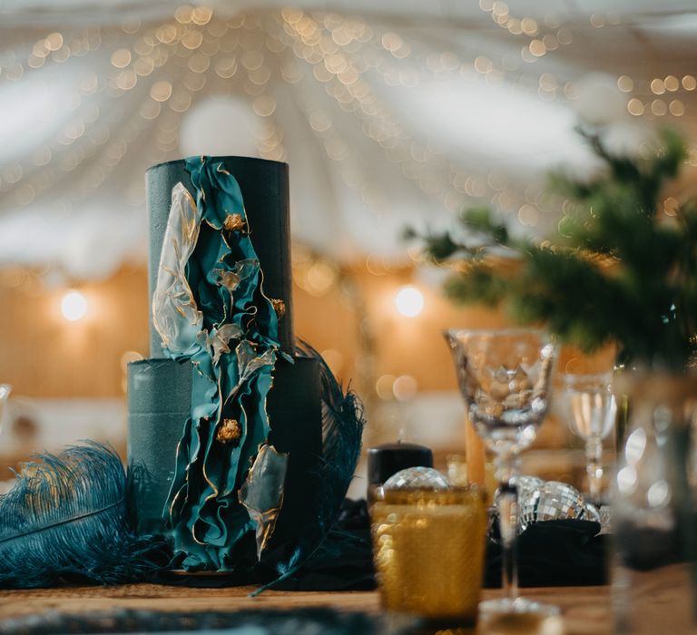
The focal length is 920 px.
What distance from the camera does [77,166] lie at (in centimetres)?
618

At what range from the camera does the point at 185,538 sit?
92cm

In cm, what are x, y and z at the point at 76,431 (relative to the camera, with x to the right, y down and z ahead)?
(-214, 90, 725)

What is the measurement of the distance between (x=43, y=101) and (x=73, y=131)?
420mm

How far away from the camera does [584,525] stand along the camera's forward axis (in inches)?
37.9

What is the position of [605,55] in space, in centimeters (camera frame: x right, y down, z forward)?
(129, -131, 461)

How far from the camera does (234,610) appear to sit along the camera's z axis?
0.68m

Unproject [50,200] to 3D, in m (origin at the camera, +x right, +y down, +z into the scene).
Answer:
(-2.15, -0.84, 6.64)

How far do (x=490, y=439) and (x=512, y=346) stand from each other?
0.08m

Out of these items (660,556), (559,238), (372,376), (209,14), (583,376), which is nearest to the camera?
(660,556)

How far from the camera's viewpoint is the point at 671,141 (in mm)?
625

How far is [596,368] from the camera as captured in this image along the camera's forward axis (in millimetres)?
7137

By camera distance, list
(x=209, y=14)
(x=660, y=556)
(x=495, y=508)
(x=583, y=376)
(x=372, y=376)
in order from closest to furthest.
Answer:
(x=660, y=556)
(x=495, y=508)
(x=583, y=376)
(x=209, y=14)
(x=372, y=376)

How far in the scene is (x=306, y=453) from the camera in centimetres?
97

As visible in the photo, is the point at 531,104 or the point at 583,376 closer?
the point at 583,376

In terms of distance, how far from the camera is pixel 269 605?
2.34ft

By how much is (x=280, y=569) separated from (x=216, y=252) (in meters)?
0.33

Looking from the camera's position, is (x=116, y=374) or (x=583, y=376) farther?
(x=116, y=374)

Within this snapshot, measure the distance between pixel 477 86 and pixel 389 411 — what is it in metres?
2.80

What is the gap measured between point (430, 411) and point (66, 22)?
162 inches

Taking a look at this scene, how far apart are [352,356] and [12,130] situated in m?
3.15

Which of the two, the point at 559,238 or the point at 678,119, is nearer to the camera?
the point at 559,238

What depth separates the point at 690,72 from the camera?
15.3 feet
